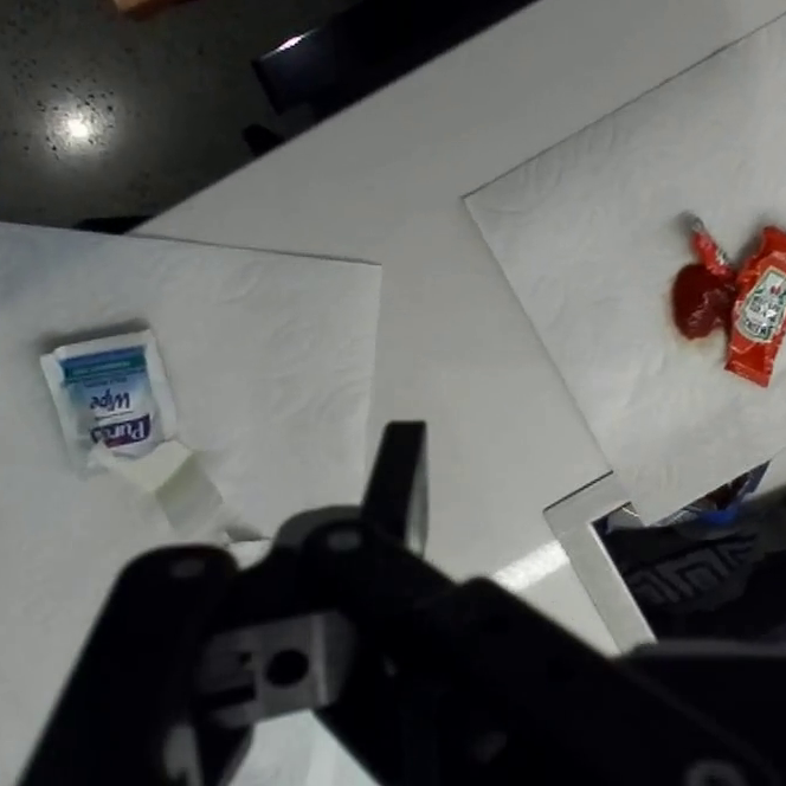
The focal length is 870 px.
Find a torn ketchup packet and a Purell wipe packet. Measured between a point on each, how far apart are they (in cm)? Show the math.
Torn ketchup packet: pixel (780, 272), depth ≈ 40.0 cm
Purell wipe packet: pixel (107, 379), depth ≈ 37.8 cm
Difference in the image plane ≈ 30.4 cm
Depth difference = 40.0 - 37.8 = 2.2 cm
Total distance = √(difference in the image plane² + depth difference²) = √(30.4² + 2.2²) = 30.5 cm
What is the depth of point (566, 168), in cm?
38.7
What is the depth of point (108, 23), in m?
1.223
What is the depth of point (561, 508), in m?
0.417
